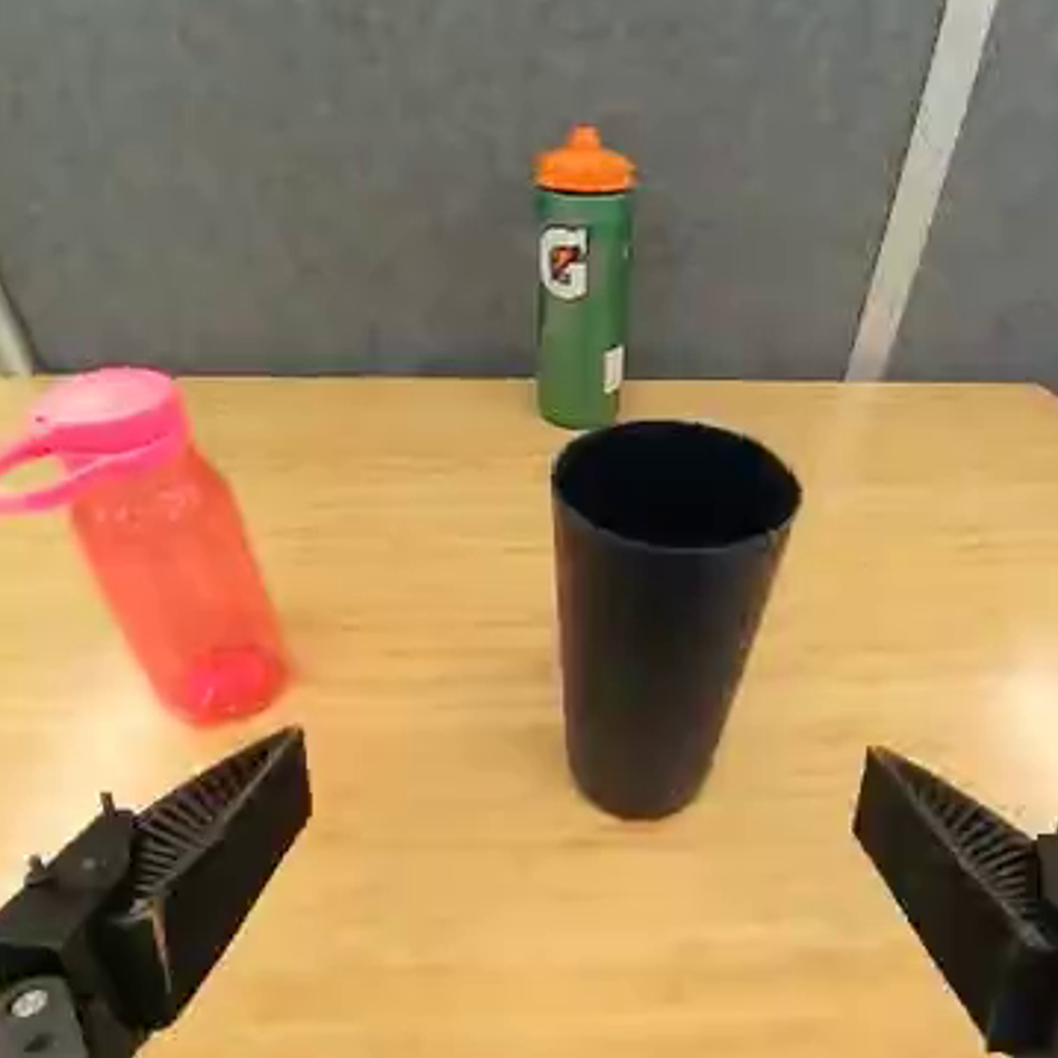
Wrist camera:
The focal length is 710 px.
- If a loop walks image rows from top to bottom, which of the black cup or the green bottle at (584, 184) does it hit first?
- The green bottle
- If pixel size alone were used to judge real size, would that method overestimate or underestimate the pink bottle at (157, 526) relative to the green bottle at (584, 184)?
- Overestimate
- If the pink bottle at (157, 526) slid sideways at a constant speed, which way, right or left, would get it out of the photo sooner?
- Left
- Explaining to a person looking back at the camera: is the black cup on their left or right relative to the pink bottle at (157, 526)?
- Left
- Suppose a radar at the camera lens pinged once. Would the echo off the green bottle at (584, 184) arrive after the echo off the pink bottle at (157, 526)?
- Yes
